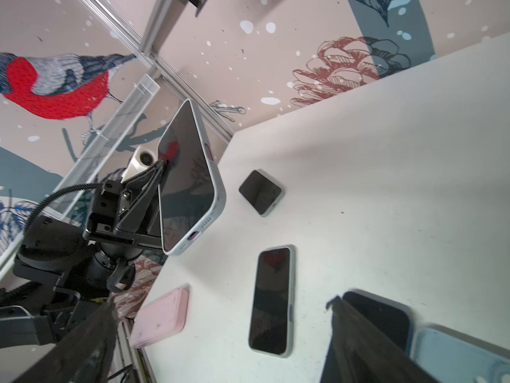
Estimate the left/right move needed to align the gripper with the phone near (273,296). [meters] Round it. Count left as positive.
-0.08

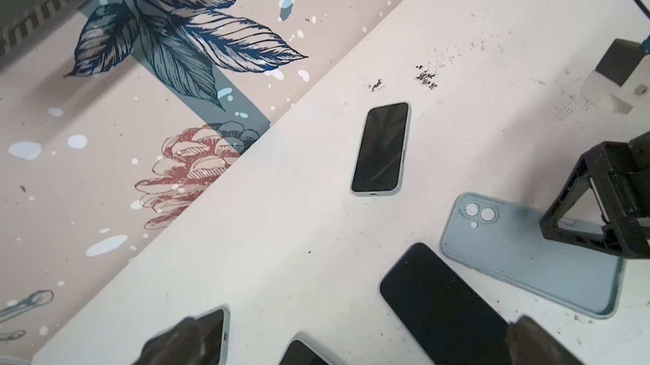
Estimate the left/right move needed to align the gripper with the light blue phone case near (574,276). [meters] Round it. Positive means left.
-0.20

